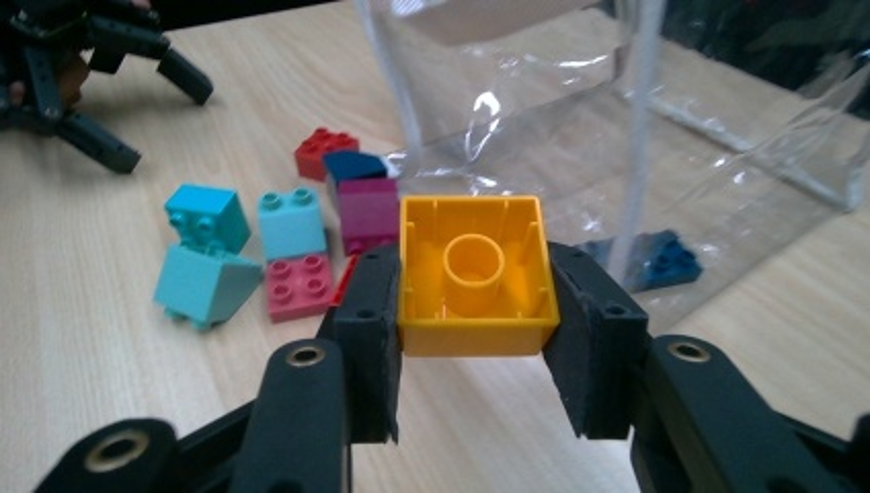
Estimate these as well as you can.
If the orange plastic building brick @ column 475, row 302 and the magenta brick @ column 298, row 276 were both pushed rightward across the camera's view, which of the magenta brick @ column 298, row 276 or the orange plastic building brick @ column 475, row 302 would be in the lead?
the orange plastic building brick

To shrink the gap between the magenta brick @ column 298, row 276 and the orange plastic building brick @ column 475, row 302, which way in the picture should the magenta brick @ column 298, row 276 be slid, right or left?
right

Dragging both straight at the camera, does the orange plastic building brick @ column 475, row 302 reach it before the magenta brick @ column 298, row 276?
yes

